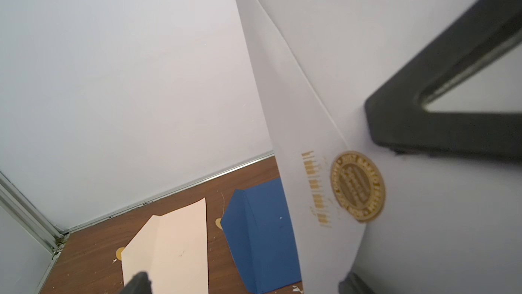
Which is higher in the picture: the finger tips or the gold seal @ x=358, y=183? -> the gold seal @ x=358, y=183
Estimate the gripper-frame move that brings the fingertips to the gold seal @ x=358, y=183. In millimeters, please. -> right by 38 mm; up by 37 mm; forward by 5 mm
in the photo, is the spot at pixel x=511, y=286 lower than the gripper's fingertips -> yes
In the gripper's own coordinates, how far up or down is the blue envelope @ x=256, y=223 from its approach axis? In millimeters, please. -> down by 251 mm
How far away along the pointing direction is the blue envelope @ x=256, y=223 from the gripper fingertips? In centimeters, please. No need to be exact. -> about 28 cm
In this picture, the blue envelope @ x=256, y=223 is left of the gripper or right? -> right
